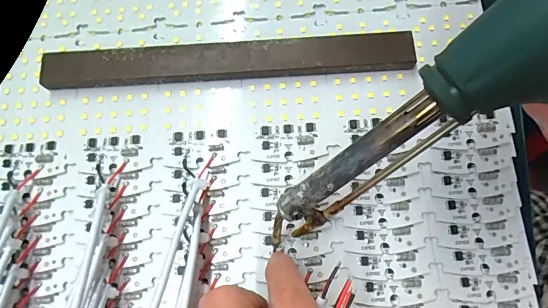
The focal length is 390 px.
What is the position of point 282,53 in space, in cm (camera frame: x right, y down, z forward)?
(0.5, -5.8, 22.5)

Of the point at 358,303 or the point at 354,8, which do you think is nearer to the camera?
the point at 358,303

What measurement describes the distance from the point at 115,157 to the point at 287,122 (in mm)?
100

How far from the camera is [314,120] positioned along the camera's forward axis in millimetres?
224

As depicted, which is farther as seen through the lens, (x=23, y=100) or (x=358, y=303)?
(x=23, y=100)

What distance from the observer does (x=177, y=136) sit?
22.5 cm

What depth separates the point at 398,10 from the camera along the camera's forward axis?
0.242 meters

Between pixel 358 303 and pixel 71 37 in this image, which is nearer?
pixel 358 303

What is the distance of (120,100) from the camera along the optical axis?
0.767 feet

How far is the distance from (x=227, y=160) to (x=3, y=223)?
123mm

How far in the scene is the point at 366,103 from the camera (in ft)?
0.738

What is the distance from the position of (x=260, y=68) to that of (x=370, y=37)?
6.6 cm

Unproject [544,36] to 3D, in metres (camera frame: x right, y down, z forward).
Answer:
(0.087, -0.038, 0.127)

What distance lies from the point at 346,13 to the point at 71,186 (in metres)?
0.193

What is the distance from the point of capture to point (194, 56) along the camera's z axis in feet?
0.743

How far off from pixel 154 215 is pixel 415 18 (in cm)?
19.3

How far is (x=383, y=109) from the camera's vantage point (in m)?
0.223

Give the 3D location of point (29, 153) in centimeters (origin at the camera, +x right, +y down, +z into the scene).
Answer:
(-14.2, -0.1, 22.7)

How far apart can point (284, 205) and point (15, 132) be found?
6.60 inches

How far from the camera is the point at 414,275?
0.689 ft

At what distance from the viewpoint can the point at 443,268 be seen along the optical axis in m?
0.210
